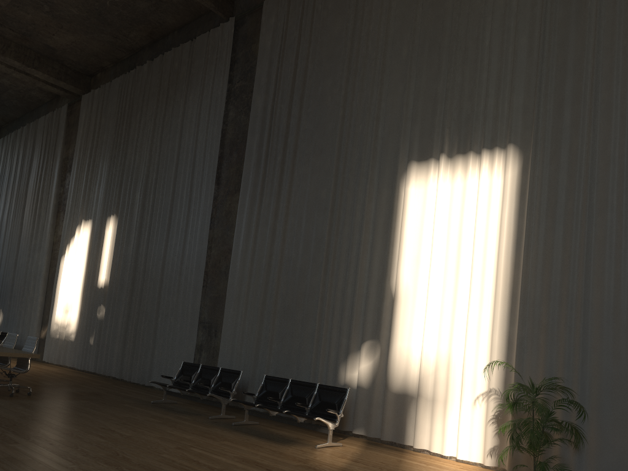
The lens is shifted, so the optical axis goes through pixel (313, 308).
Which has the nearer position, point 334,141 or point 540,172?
point 540,172

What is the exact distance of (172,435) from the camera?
7175 millimetres

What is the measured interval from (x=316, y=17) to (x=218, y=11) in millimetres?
3149

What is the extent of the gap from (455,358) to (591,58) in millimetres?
4254

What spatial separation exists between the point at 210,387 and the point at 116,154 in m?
8.92

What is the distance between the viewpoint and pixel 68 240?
16.6 m

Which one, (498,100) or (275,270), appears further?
(275,270)

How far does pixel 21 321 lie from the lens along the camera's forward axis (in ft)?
59.8

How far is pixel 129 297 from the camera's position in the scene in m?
13.7

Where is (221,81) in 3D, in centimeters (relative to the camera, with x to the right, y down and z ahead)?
(-213, -521, 1236)

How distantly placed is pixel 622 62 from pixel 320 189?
16.1ft

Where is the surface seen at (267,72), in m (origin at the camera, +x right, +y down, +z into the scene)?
(-0.96, -4.91, 11.22)

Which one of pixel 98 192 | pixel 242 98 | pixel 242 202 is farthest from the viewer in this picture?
pixel 98 192

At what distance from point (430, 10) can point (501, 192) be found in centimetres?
346

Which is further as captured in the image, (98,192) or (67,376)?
(98,192)

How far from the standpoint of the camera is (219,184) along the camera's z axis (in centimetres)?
1212

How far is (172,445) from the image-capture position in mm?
6500

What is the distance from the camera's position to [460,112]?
26.4 feet

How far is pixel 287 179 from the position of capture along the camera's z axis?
406 inches

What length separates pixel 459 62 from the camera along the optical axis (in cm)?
823

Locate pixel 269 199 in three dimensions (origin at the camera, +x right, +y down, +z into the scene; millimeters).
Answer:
(-883, -2173, 10707)

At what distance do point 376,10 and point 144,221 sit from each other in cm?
765

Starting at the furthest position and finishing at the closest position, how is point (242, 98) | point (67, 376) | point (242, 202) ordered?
point (67, 376) → point (242, 98) → point (242, 202)
